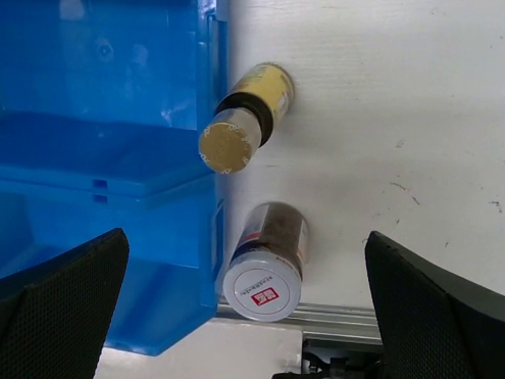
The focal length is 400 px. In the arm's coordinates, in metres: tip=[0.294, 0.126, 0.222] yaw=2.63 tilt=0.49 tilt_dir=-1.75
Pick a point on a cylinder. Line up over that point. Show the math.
Cylinder: pixel (263, 278)
Going straight down, the gripper lands at: (298, 110)
Offset right in the image ≈ -0.014 m
Offset up in the image ≈ -0.108 m
Image right, in the arm's axes = (cos(yaw), sin(yaw)) = (cos(2.63), sin(2.63)) = (-0.872, 0.490)
Image up, in the arm's axes = (-sin(yaw), cos(yaw)) = (-0.490, -0.872)
Move = offset right × image right + offset up × image up = -0.014 × (-0.872, 0.490) + (-0.108) × (-0.490, -0.872) = (0.065, 0.087) m
New position = tip + move = (0.294, 0.126) + (0.065, 0.087) = (0.359, 0.213) m
Distance to move = √(0.065² + 0.087²) = 0.109 m
Lined up already (within 0.02 m)? 0.109 ≥ 0.02, so no
